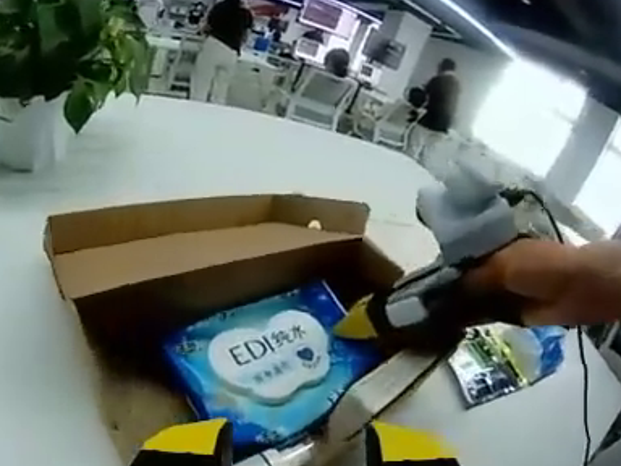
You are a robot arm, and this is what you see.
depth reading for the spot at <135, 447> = 18 cm
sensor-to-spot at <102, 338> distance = 20 cm
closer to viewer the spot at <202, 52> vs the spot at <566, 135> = The spot at <202, 52>
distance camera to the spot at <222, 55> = 235 cm
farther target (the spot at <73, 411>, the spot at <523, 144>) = The spot at <523, 144>
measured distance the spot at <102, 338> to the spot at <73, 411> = 7 cm
